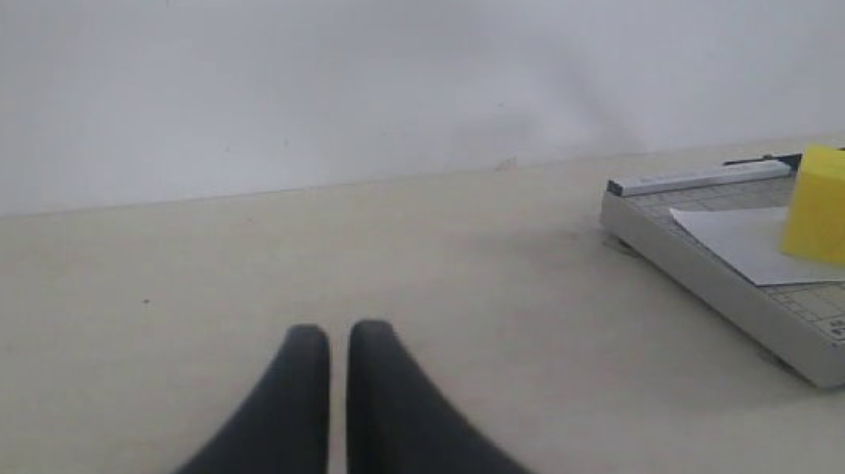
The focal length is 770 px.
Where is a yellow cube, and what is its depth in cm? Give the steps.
Pixel: (815, 228)
Opposite edges: (813, 146), (813, 259)
Span in pixels = 259 − 146 = 113 px
Physical span ≈ 7.8 cm
Depth = focal length × physical span / span in pixels = 770 × 7.8 / 113 = 53.2 cm
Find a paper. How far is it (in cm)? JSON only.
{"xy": [745, 237], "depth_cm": 51.9}
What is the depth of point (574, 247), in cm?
58.6
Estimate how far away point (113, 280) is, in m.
0.54
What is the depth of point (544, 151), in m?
0.74
